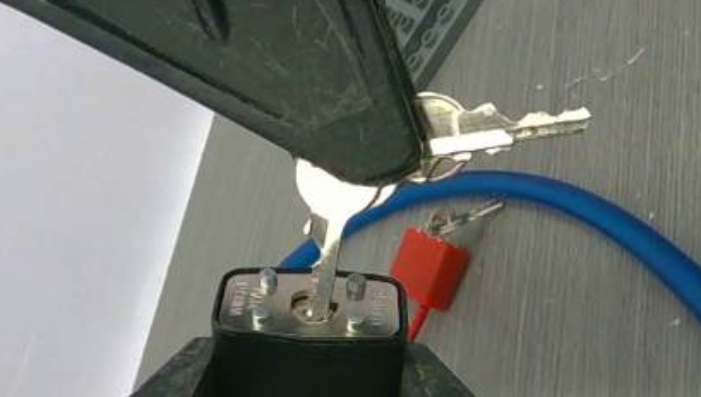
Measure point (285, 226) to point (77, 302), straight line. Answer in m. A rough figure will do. 0.24 m
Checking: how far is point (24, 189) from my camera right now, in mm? 635 mm
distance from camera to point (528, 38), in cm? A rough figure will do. 39 cm
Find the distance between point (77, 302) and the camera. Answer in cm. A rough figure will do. 64 cm
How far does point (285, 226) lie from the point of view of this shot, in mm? 516 mm
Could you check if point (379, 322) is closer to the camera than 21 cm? Yes
